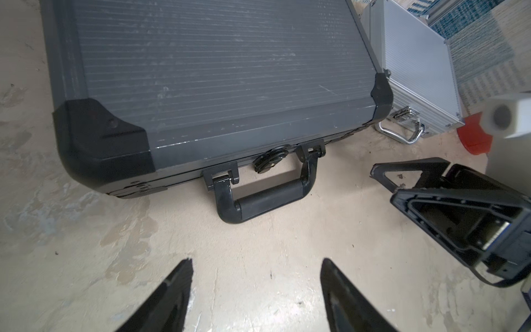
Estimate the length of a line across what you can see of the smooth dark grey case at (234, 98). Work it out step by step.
Actual size ~ 32.4 cm
Edge pixels: (53, 98), (392, 98)
Apparent size = 392 - 53 = 339 px
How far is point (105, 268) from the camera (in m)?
0.173
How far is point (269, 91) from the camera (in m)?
0.175
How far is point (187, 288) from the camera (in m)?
0.073
